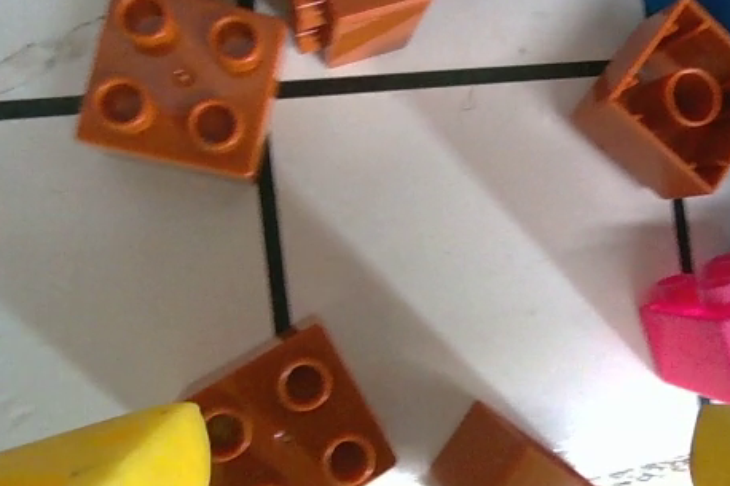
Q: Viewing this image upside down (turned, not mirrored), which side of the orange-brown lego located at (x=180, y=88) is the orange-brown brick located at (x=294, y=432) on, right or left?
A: left
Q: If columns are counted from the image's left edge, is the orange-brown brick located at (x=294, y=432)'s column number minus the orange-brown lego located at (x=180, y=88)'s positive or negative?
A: positive
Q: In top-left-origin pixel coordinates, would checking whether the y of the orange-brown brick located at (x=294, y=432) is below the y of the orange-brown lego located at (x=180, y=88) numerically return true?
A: no
